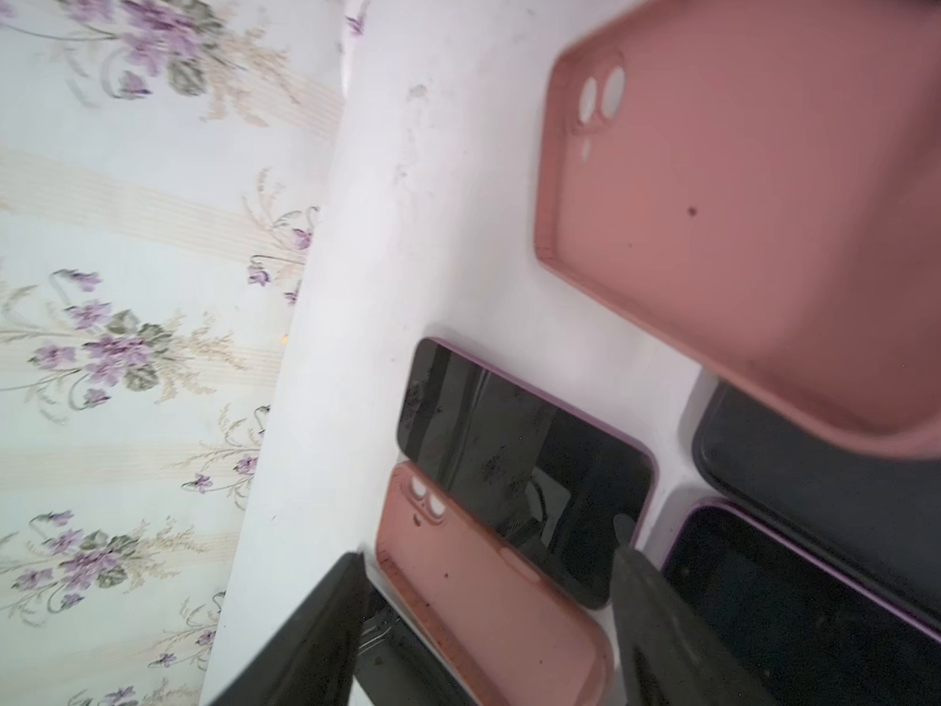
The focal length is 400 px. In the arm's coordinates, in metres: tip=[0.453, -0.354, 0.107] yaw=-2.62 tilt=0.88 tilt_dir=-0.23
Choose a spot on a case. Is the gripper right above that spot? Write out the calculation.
Case: at (793, 230)
Where the gripper would land: (634, 494)
Error right in the image ≈ 0.060 m
Error up in the image ≈ 0.068 m
Image right, in the arm's axes = (cos(yaw), sin(yaw)) = (cos(-2.62), sin(-2.62)) = (-0.867, -0.498)
Image up, in the arm's axes = (-sin(yaw), cos(yaw)) = (0.498, -0.867)
Move = error right × image right + error up × image up = 0.060 × (-0.867, -0.498) + 0.068 × (0.498, -0.867) = (-0.018, -0.089) m
New position = tip + move = (0.453, -0.354) + (-0.018, -0.089) = (0.435, -0.443) m
Distance to move = √((-0.018)² + (-0.089)²) = 0.091 m
Lined up (within 0.02 m)? 0.091 ≥ 0.02, so no
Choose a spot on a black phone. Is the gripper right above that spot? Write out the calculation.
Black phone: at (522, 464)
Where the gripper would land: (634, 494)
Error right in the image ≈ -0.055 m
Error up in the image ≈ 0.004 m
Image right, in the arm's axes = (cos(yaw), sin(yaw)) = (cos(-2.62), sin(-2.62)) = (-0.867, -0.498)
Image up, in the arm's axes = (-sin(yaw), cos(yaw)) = (0.498, -0.867)
Move = error right × image right + error up × image up = -0.055 × (-0.867, -0.498) + 0.004 × (0.498, -0.867) = (0.050, 0.024) m
New position = tip + move = (0.453, -0.354) + (0.050, 0.024) = (0.503, -0.330) m
Distance to move = √(0.050² + 0.024²) = 0.055 m
Lined up (within 0.02 m)? 0.055 ≥ 0.02, so no
